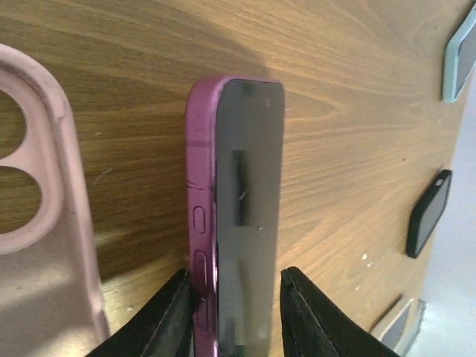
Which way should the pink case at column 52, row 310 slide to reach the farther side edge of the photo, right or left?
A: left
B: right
B
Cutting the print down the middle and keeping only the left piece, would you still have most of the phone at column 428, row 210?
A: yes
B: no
B
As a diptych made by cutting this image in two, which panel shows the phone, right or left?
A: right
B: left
A
